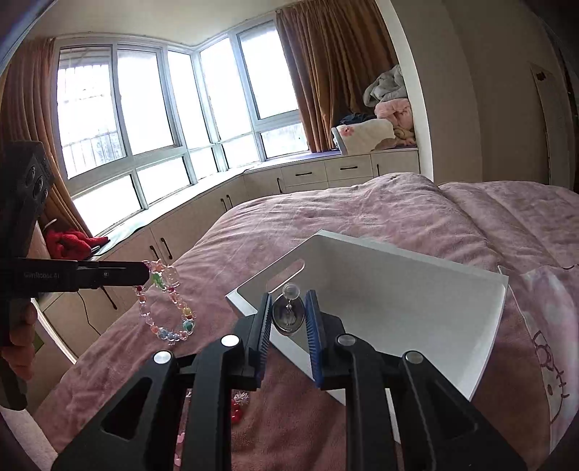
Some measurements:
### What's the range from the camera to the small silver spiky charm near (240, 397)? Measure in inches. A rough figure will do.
Maybe 9 inches.

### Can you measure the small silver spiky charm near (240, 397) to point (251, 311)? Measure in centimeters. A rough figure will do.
It's about 12 centimeters.

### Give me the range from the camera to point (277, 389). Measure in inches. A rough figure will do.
9 inches from the camera.

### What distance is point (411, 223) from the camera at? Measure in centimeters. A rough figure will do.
41 centimeters from the camera.

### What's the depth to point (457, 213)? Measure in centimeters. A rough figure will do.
Roughly 37 centimeters from the viewpoint.

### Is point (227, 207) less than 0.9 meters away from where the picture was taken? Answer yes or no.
no

